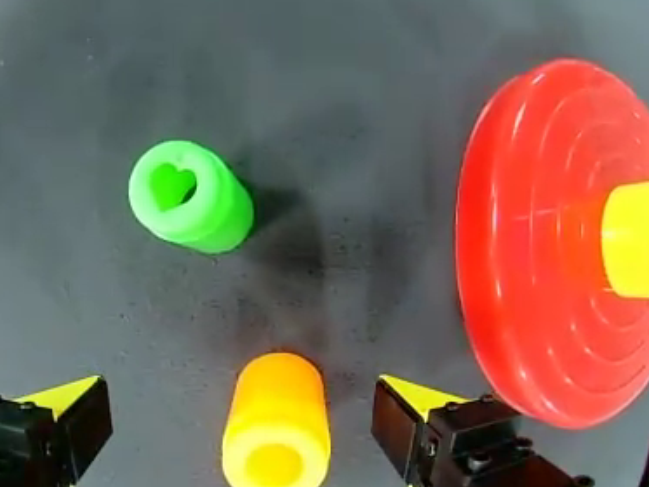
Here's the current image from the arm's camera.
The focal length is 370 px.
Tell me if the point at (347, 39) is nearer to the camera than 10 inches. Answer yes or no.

yes

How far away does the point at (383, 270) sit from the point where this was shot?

The image puts the point at (383, 270) at a depth of 5.1 inches.

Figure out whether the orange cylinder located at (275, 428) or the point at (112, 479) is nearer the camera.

Between the point at (112, 479) and the orange cylinder located at (275, 428), the one that comes first in depth is the orange cylinder located at (275, 428).

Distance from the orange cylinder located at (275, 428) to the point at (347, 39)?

The distance of the point at (347, 39) from the orange cylinder located at (275, 428) is about 5.4 inches.

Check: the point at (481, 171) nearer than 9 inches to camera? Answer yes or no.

yes

